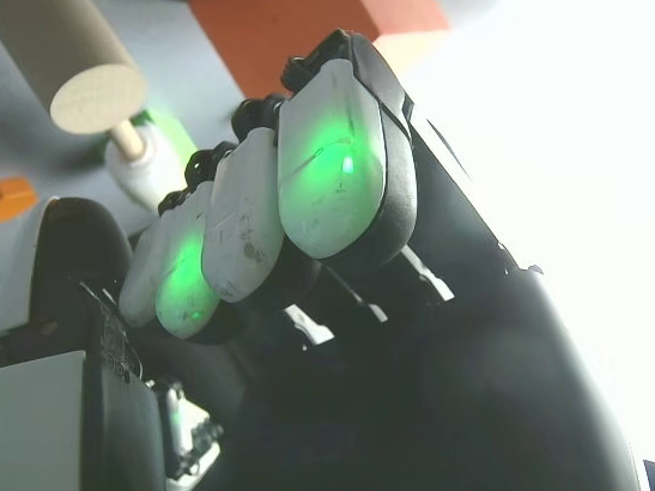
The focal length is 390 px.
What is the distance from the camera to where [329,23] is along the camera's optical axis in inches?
8.37

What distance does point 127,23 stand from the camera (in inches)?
9.68

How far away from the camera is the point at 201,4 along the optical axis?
10.06 inches

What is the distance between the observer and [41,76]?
0.15m

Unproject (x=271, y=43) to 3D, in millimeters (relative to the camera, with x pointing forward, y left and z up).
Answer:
(238, 33, 118)

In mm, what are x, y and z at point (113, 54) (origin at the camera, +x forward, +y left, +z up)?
(156, 81, 72)

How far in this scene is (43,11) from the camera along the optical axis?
151 millimetres

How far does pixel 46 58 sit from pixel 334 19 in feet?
0.43

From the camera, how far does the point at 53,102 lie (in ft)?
0.50

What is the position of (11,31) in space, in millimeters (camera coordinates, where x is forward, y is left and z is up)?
(150, 117, 79)

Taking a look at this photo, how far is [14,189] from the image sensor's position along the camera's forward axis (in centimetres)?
33.2

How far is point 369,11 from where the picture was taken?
20.0 centimetres

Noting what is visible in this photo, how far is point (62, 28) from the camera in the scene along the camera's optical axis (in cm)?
15.0
